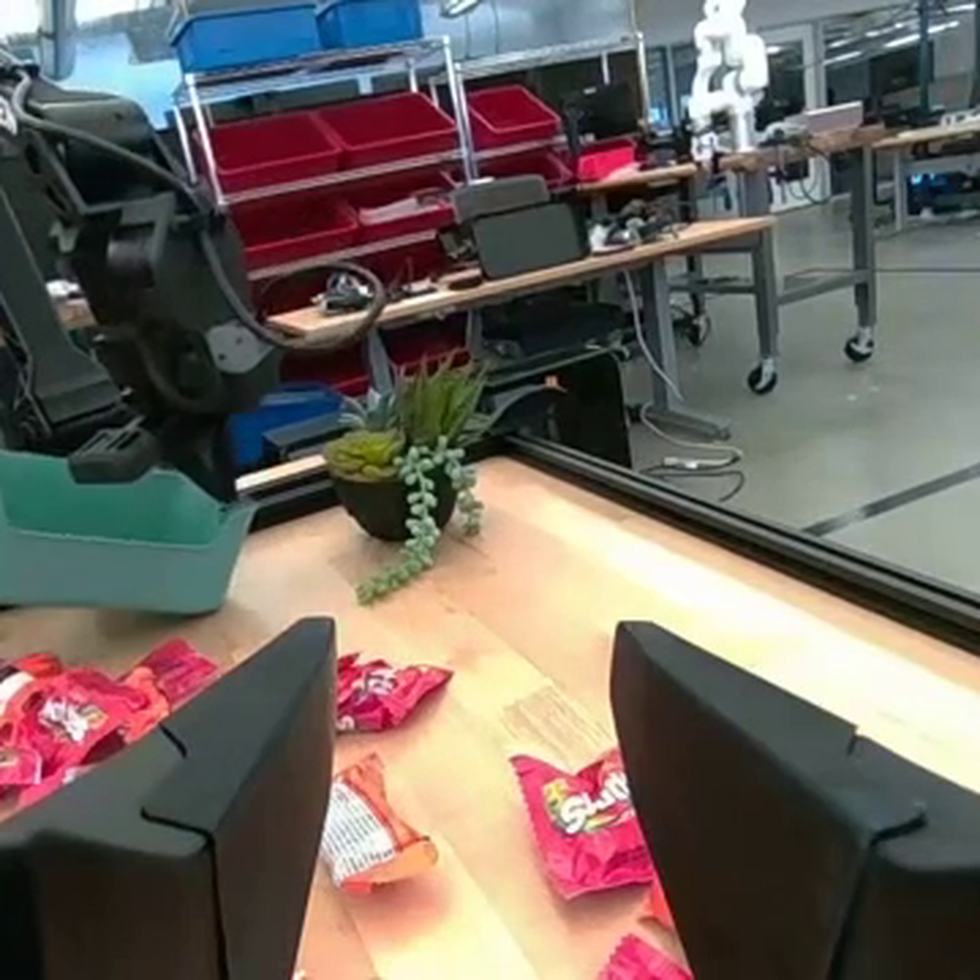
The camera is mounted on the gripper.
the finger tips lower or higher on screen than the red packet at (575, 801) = higher
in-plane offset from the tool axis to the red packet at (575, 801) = 0.058 meters right / 0.173 meters down
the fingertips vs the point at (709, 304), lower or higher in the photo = lower
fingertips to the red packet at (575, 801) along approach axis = 0.179 meters
